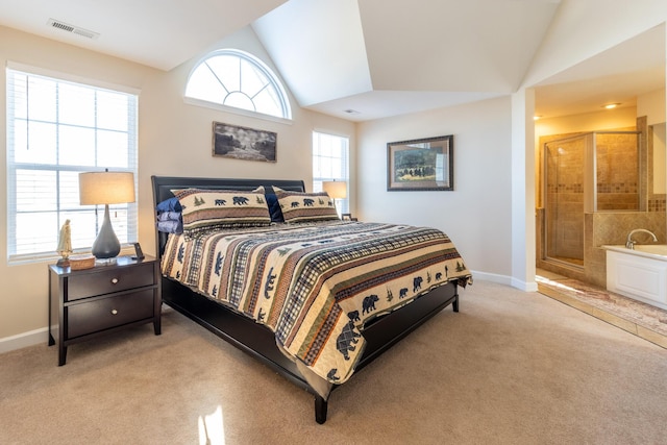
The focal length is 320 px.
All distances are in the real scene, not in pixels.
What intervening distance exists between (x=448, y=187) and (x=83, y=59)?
14.0 ft

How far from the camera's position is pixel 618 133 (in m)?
4.28

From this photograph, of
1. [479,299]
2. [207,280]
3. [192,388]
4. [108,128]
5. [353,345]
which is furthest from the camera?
[479,299]

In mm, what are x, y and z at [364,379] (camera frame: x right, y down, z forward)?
(191, 976, 1992)

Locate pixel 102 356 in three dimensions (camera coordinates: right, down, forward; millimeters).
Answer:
(-1645, 958, 2289)

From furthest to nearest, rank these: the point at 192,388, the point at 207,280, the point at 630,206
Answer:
the point at 630,206, the point at 207,280, the point at 192,388

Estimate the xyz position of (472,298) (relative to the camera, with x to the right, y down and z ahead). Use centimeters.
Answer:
(154, 84, 355)

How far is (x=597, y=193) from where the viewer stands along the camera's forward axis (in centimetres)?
436

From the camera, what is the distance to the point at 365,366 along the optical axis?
77.4 inches

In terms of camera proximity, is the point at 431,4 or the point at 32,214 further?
the point at 431,4

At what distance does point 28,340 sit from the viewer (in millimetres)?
2479

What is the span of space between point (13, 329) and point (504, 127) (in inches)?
208

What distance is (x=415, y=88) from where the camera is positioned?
12.5ft

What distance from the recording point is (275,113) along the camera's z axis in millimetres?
4320

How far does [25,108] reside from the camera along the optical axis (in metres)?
2.46

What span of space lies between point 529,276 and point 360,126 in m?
3.37

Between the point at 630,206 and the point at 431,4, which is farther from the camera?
the point at 630,206

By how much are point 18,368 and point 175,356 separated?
3.22ft

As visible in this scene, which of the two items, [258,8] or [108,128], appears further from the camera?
[108,128]

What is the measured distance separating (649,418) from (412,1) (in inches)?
134

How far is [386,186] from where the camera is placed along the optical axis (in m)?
5.20

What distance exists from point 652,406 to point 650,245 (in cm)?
308

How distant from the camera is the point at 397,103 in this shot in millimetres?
4371
